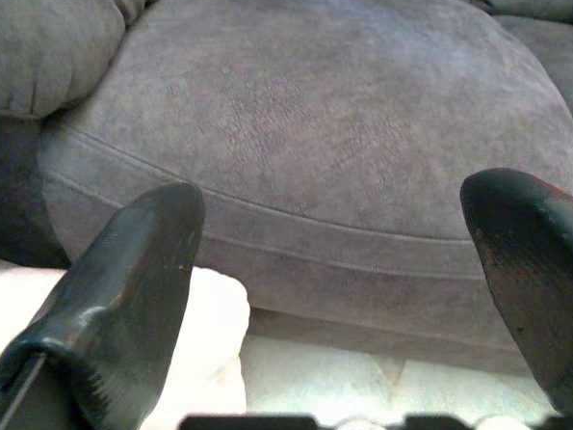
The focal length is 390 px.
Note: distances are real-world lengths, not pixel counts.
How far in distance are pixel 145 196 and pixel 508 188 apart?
0.08 meters

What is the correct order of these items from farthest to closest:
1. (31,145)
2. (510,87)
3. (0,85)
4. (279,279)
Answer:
(510,87)
(279,279)
(31,145)
(0,85)

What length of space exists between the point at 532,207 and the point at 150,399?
0.08 meters

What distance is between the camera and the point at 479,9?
2.039ft

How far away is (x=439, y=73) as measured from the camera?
381 millimetres

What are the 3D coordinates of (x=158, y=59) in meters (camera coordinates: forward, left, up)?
(0.332, 0.111, 0.135)

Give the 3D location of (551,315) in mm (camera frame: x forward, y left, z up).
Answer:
(69, -48, -18)

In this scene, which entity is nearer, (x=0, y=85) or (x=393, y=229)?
(x=0, y=85)

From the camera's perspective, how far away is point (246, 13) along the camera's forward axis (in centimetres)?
38.8

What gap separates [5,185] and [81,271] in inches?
13.50

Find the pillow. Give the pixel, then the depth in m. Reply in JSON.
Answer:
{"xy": [211, 325], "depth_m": 0.343}

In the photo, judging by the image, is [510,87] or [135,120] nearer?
[135,120]

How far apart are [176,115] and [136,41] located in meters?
0.09

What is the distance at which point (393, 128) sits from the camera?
0.34m

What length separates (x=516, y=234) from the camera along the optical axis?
76 millimetres

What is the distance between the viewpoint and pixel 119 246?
6.5 centimetres

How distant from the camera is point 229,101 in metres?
0.32

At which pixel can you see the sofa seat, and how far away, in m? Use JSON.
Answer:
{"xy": [325, 141], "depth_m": 0.321}

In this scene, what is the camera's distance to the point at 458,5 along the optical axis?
56.4 centimetres
